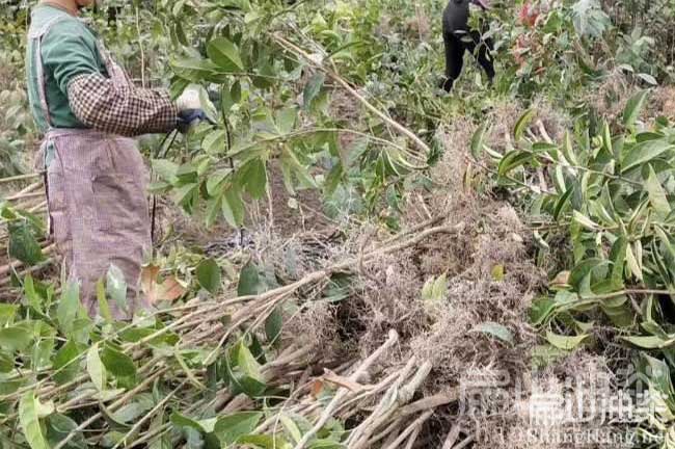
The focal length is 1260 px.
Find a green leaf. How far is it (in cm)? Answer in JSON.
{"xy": [656, 194], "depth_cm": 299.8}
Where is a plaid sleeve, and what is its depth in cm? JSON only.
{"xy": [120, 106], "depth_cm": 398.8}
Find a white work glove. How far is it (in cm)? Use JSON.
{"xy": [191, 108], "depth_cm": 412.1}
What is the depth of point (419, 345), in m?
3.01
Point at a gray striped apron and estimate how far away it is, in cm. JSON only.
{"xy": [96, 201], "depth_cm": 418.4}
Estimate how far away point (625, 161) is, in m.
3.12
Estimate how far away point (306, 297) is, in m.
3.26
